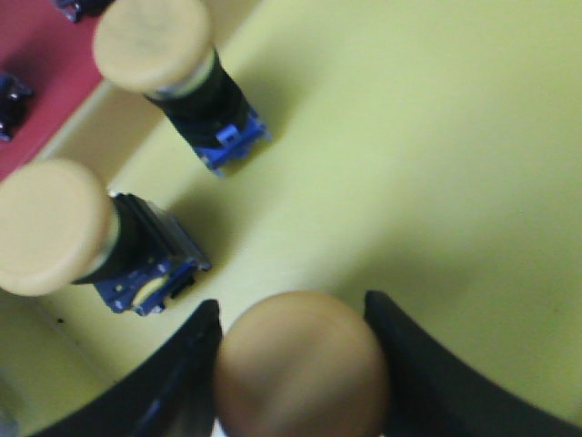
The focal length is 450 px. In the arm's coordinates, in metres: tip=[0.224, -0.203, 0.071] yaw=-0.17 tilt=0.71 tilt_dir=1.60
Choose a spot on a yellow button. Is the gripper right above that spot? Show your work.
Yellow button: pixel (305, 359)
Where the gripper would land: (299, 331)
Offset right in the image ≈ 0.005 m
Offset up in the image ≈ -0.007 m
Image right, in the arm's axes = (cos(yaw), sin(yaw)) = (cos(-0.17), sin(-0.17)) = (0.986, -0.169)
Image up, in the arm's axes = (-sin(yaw), cos(yaw)) = (0.169, 0.986)
Move = offset right · image right + offset up · image up = 0.005 · (0.986, -0.169) + (-0.007) · (0.169, 0.986) = (0.004, -0.008) m
Target = tip + move = (0.224, -0.203) + (0.004, -0.008) = (0.228, -0.211) m
Distance to move = √(0.004² + (-0.008)²) = 0.009 m
Lined up (within 0.02 m)? 0.009 < 0.02, so yes
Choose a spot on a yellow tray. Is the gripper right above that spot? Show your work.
Yellow tray: pixel (418, 154)
Where the gripper would land: (299, 331)
Offset right in the image ≈ 0.041 m
Offset up in the image ≈ 0.073 m
Image right, in the arm's axes = (cos(yaw), sin(yaw)) = (cos(-0.17), sin(-0.17)) = (0.986, -0.169)
Image up, in the arm's axes = (-sin(yaw), cos(yaw)) = (0.169, 0.986)
Move = offset right · image right + offset up · image up = 0.041 · (0.986, -0.169) + 0.073 · (0.169, 0.986) = (0.053, 0.065) m
Target = tip + move = (0.224, -0.203) + (0.053, 0.065) = (0.277, -0.138) m
Distance to move = √(0.053² + 0.065²) = 0.084 m
Lined up (within 0.02 m)? 0.084 ≥ 0.02, so no
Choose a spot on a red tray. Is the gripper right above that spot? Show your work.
Red tray: pixel (41, 60)
Where the gripper would land: (299, 331)
Offset right in the image ≈ -0.142 m
Offset up in the image ≈ 0.144 m
Image right, in the arm's axes = (cos(yaw), sin(yaw)) = (cos(-0.17), sin(-0.17)) = (0.986, -0.169)
Image up, in the arm's axes = (-sin(yaw), cos(yaw)) = (0.169, 0.986)
Move = offset right · image right + offset up · image up = -0.142 · (0.986, -0.169) + 0.144 · (0.169, 0.986) = (-0.116, 0.166) m
Target = tip + move = (0.224, -0.203) + (-0.116, 0.166) = (0.108, -0.037) m
Distance to move = √((-0.116)² + 0.166²) = 0.203 m
Lined up (within 0.02 m)? 0.203 ≥ 0.02, so no
